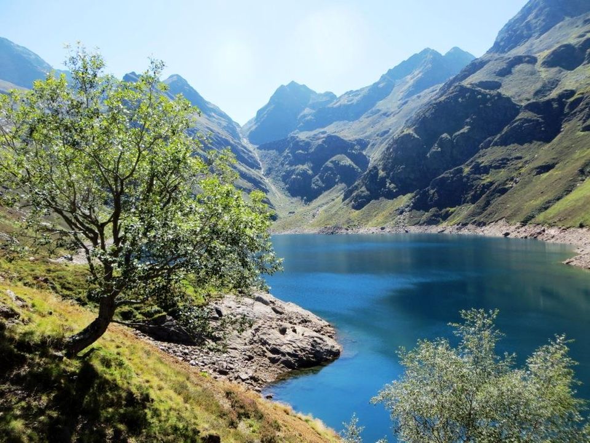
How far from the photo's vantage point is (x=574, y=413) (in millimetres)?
26594

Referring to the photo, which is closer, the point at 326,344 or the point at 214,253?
the point at 214,253

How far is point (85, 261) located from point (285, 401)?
49.6 metres

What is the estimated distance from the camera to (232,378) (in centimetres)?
4678

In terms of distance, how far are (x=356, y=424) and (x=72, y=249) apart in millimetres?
36865

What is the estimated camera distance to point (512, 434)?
25328 mm

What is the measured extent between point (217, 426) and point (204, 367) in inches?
971

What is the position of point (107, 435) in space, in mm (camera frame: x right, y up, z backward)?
(-7916, -9059, -15930)

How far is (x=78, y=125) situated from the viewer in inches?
714

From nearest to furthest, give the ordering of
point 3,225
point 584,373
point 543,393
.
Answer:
point 543,393 < point 584,373 < point 3,225

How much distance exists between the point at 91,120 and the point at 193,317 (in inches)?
451

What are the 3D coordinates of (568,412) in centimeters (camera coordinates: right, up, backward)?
(1994, -1393, -2748)

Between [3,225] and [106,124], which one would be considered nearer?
[106,124]

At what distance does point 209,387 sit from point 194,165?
16926 millimetres

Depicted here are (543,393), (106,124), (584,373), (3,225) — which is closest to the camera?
(106,124)

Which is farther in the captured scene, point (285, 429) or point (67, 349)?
point (285, 429)

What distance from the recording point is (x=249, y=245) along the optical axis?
19.2 metres

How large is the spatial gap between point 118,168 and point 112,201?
85.8 inches

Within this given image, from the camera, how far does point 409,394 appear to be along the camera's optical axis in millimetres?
31078

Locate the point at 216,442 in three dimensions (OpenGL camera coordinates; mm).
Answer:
(-4064, -11426, -19531)

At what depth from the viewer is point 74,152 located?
61.1 feet

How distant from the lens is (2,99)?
17578 mm

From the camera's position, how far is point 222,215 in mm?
18125
